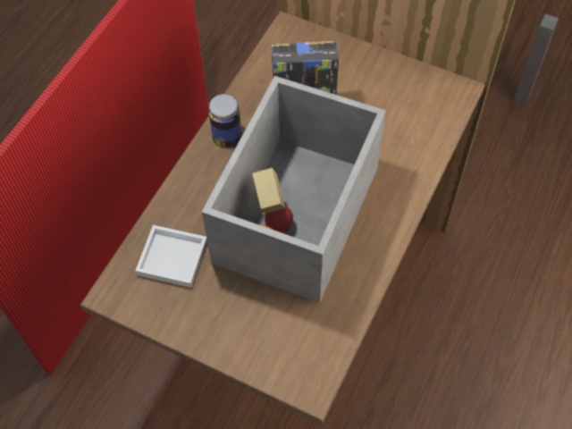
Question: Camera-to-surface at (471,270) range in cm? Format: JSON
Answer: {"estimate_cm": 272}

Question: How far is the tray at (172,256) from where the picture was taken in cm? Format: JSON
Answer: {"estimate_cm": 190}

Question: Is the distance from the camera to the box at (268,190) smaller than the distance from the camera to the surface at (158,354)? Format: JSON
Answer: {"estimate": true}

Question: From where this photo was taken, how far away is the surface at (350,108) in cm? Format: JSON
Answer: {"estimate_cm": 185}

Question: The surface at (560,88) and the surface at (166,264): which is further from the camera? Format: JSON
Answer: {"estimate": "surface at (560,88)"}

Question: Give me the depth of the jar at (224,121). Use cm. Format: JSON
Answer: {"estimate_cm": 197}

